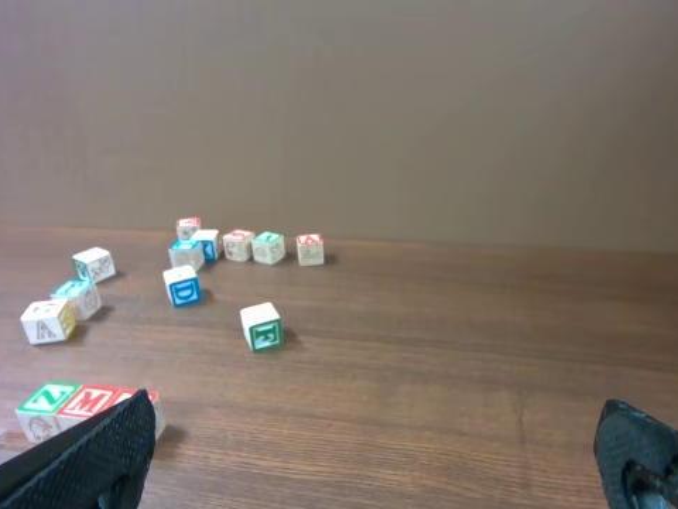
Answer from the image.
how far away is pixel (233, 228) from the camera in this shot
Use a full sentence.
Seen from the camera, pixel (233, 228) lies at a depth of 677 millimetres.
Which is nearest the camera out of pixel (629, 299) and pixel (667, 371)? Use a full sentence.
Of pixel (629, 299) and pixel (667, 371), the shallower in depth is pixel (667, 371).
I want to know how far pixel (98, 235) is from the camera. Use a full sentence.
Pixel (98, 235) appears at a camera distance of 688 millimetres.
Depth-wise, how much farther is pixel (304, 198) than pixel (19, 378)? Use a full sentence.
From the camera, pixel (304, 198) is more distant than pixel (19, 378) by 231 millimetres.
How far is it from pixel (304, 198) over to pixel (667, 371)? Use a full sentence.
Measured point to point, pixel (304, 198) and pixel (667, 371) are 458 millimetres apart.
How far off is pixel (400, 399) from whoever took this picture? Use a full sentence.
The camera sees pixel (400, 399) at a depth of 359 millimetres.
